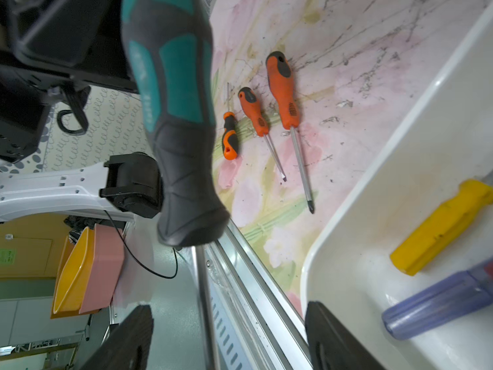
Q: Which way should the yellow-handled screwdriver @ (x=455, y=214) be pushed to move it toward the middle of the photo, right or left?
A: Left
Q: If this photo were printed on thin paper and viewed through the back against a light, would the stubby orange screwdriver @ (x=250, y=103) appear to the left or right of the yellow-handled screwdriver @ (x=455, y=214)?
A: Right
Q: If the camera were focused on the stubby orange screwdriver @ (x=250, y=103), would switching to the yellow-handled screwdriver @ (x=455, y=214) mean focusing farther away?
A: No
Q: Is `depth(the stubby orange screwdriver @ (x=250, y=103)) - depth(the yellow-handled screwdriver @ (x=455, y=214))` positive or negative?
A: Positive
